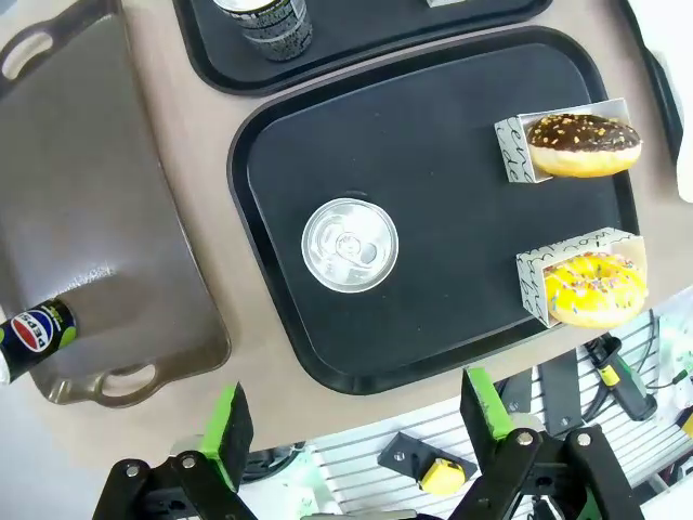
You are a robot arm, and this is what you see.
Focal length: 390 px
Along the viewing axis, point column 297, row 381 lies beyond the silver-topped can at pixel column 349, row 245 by 15 centimetres.
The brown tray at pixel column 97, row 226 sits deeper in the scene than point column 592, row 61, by 5 centimetres.
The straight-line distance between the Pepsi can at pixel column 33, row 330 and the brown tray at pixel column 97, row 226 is 12 centimetres.
